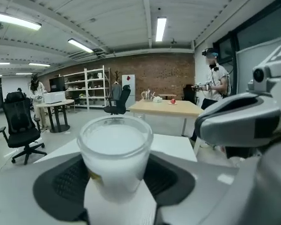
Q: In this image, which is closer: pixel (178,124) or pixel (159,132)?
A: pixel (159,132)
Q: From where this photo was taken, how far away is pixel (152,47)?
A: 3.18 metres
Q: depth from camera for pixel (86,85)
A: 3.22 metres
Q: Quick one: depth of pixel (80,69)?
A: 3.52 metres
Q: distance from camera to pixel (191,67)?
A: 3.29 metres
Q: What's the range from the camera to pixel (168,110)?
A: 1.03 metres
